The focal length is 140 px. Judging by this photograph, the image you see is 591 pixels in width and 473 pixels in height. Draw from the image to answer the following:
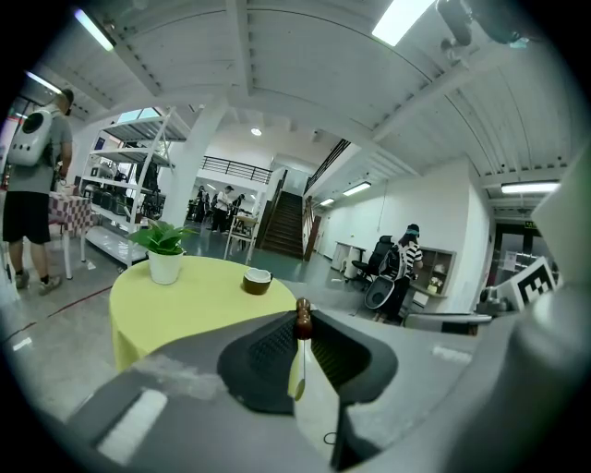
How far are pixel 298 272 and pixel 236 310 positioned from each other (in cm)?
207.3

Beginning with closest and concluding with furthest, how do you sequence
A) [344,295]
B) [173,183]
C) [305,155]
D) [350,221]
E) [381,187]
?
1. [173,183]
2. [344,295]
3. [381,187]
4. [350,221]
5. [305,155]

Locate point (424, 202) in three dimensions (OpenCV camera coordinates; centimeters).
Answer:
(218.0, -59.8, 186.1)

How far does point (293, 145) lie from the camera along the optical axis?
19.112ft

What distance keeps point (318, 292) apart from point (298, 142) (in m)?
6.498

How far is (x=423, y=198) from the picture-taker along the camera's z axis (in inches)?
74.36

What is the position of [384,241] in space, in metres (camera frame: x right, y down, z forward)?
(1.730, 0.080, 2.492)

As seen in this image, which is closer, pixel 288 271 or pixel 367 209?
pixel 288 271

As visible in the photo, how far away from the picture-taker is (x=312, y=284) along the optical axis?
6.682 ft

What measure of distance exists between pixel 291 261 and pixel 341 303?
138.7 cm

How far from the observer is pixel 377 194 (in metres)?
3.104

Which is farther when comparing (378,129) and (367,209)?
(367,209)

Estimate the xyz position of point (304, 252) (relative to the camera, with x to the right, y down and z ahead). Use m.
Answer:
(0.191, 0.406, 3.696)

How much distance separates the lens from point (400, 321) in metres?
1.440

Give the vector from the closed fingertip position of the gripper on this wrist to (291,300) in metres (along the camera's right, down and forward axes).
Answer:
(-0.030, 0.191, 0.401)

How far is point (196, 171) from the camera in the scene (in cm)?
158.1

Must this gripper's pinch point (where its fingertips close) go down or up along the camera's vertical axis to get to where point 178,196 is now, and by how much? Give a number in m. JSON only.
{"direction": "up", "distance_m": 0.584}

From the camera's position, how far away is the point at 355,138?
1.762m

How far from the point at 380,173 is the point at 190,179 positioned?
3596mm

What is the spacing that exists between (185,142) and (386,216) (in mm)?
3780

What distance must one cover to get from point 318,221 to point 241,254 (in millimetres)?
2012

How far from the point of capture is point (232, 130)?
5.403 metres

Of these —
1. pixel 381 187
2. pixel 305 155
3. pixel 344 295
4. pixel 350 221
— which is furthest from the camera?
pixel 305 155

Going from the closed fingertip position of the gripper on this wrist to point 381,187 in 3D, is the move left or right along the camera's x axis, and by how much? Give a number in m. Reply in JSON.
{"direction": "right", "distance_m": 2.056}

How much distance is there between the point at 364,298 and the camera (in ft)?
6.750

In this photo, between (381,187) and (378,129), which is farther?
(381,187)

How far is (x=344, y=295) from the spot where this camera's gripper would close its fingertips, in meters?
2.224
